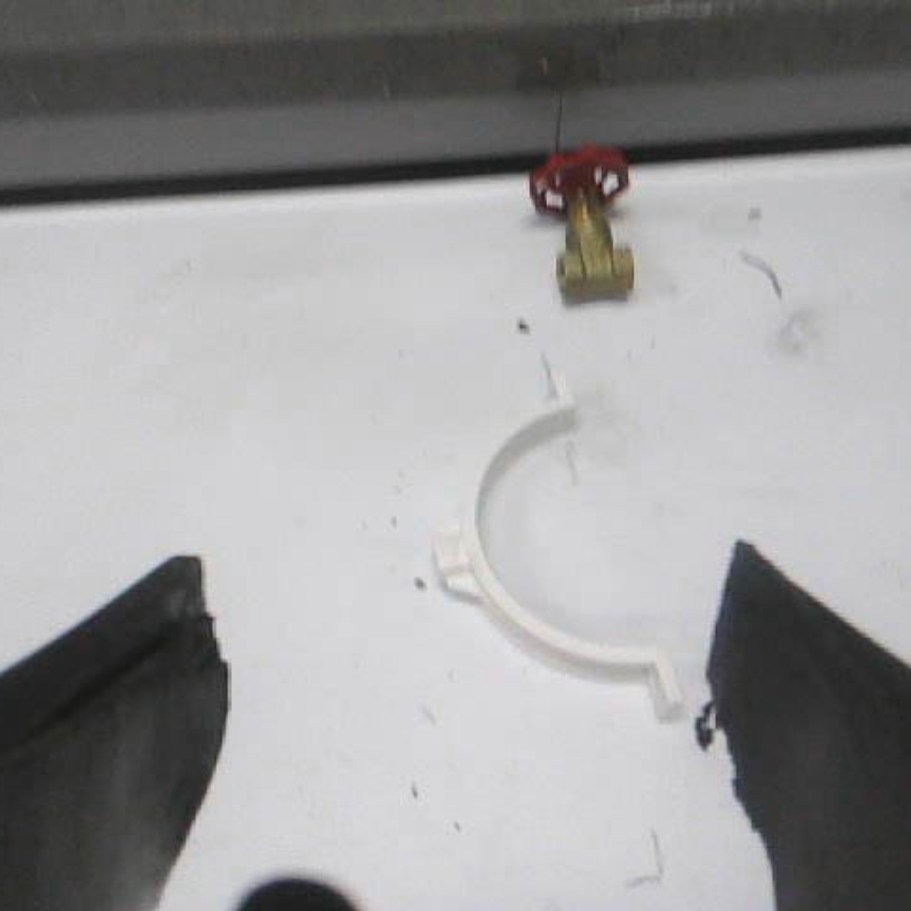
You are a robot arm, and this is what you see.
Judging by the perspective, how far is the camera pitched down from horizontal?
55 deg.
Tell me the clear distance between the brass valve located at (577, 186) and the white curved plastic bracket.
2.1 in.
